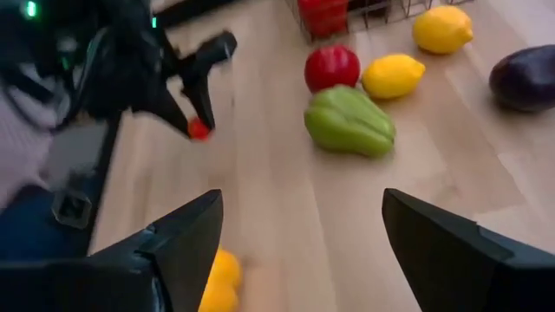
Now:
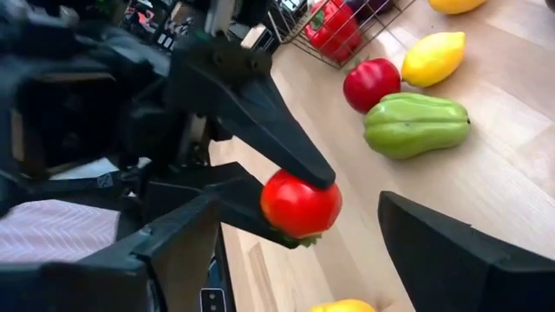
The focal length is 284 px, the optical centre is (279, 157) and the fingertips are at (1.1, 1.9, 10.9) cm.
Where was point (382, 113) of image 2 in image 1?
[330, 98]
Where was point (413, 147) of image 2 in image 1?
[340, 141]
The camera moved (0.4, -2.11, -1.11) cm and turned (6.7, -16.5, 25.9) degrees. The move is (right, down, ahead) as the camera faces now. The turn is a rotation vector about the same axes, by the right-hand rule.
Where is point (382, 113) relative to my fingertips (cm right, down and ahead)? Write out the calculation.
In image 1: (330, 98)
Lens distortion: small
Corrected for the turn = (330, 98) rotated by (-6.7, 16.5, -25.9) degrees = (390, 91)
Disparity in y = 91 - 113 = -22 px
Pixels from centre = 91 - 157 = -66 px
Depth = (focal length * move down - pixels from centre * move ahead) / disparity = (284 * (-2.11) - (-66) * (-1.11)) / (-22) = (-599.24 - 73.26) / (-22) = -672.5 / (-22) = 30.6 cm
Right of the camera ≈ 11.2 cm
Down from the camera ≈ -4.8 cm
From the fingertips = (right, down, depth) - fingertips = (11.2, -4.8, 30.6) - (1.1, 1.9, 10.9) = (10.1, -6.7, 19.7) cm
Between the fingers? no
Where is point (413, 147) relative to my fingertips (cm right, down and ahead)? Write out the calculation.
In image 1: (340, 141)
Lens distortion: small
Corrected for the turn = (340, 141) rotated by (-6.7, 16.5, -25.9) degrees = (423, 126)
Disparity in y = 126 - 147 = -21 px
Pixels from centre = 126 - 157 = -31 px
Depth = (focal length * move down - pixels from centre * move ahead) / disparity = (284 * (-2.11) - (-31) * (-1.11)) / (-21) = (-599.24 - 34.41) / (-21) = -633.65 / (-21) = 30.2 cm
Right of the camera = (x - centre x) * depth / focal length = (413 - 279) * 30.2 / 284 = 14.2 cm
Down from the camera = (y - centre y) * depth / focal length = (147 - 157) * 30.2 / 284 = -1.1 cm
From the fingertips = (right, down, depth) - fingertips = (14.2, -1.1, 30.2) - (1.1, 1.9, 10.9) = (13.1, -3.0, 19.3) cm
Between the fingers? no
